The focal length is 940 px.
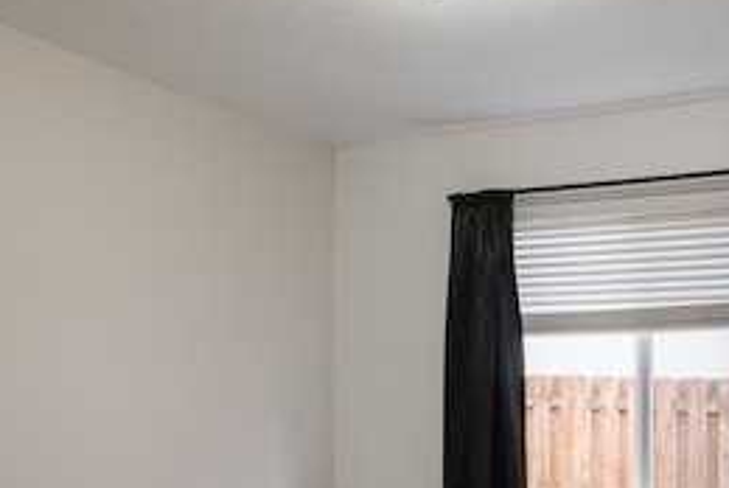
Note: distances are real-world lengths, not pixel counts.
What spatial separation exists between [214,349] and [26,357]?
0.93 meters

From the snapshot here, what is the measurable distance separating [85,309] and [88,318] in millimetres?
31

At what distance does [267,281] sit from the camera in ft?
14.0

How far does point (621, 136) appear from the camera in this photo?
13.1 feet

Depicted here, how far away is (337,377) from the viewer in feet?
15.2

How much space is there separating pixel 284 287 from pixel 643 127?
173 cm

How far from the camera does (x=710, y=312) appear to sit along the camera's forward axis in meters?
3.72

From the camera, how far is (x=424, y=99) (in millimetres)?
3932

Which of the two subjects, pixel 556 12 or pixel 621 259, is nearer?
pixel 556 12

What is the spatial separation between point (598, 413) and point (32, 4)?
2.68 metres

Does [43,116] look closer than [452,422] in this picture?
Yes

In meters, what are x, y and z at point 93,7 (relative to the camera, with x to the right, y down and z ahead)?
(-0.80, -0.69, 3.03)

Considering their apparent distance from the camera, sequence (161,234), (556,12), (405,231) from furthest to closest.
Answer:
(405,231) → (161,234) → (556,12)

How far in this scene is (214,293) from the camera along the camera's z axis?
3.97 m

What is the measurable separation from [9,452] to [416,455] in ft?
6.33

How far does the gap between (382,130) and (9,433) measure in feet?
7.09

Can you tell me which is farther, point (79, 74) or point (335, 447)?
point (335, 447)

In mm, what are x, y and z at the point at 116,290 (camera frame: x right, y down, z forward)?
(-894, 182, 3511)

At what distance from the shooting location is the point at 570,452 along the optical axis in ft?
13.4

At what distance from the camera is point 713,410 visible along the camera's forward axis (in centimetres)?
375

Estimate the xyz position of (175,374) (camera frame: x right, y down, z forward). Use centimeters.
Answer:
(-74, 52, 373)

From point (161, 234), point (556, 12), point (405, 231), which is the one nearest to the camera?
point (556, 12)

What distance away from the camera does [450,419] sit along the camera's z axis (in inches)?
162
